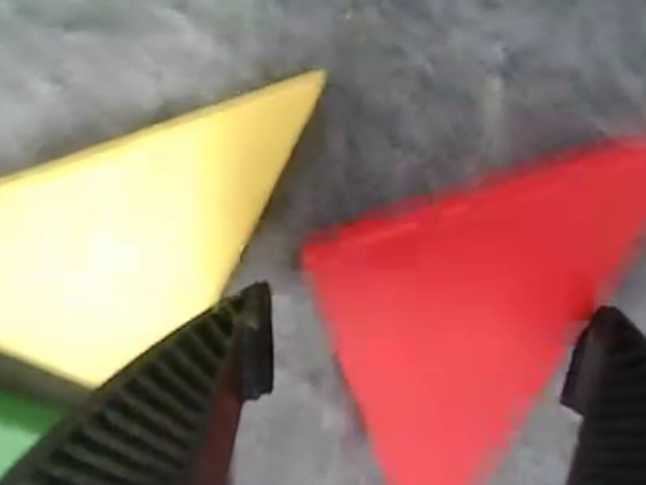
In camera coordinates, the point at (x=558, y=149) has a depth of 13 cm.
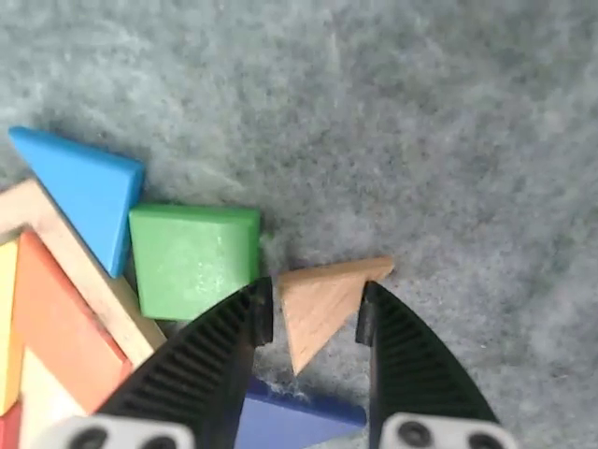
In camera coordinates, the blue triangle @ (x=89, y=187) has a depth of 12 cm.
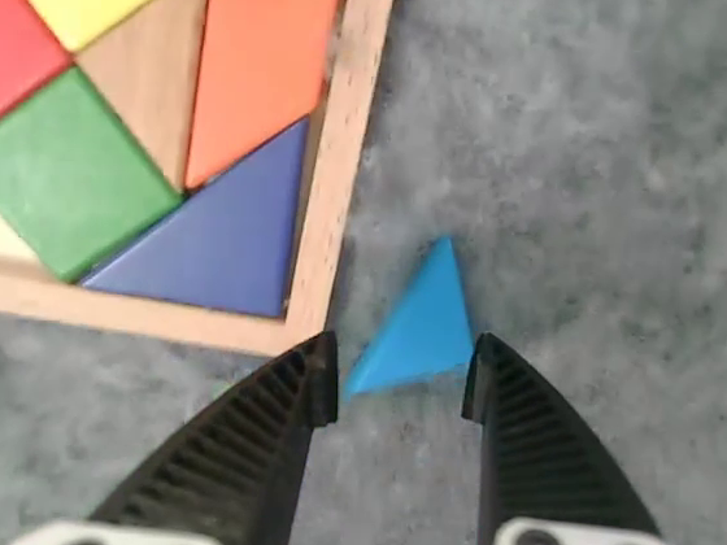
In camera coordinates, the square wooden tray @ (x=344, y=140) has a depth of 14 cm.
